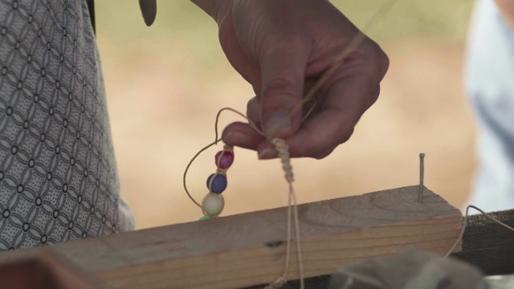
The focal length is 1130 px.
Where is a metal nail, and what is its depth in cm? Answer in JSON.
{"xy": [422, 177], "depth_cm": 65.0}
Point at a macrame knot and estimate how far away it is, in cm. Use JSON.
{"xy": [283, 157], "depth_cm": 64.4}
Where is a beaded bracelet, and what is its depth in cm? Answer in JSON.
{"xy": [217, 185], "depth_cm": 70.2}
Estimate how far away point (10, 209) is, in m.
0.70
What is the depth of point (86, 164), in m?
0.77
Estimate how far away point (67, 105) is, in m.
0.76
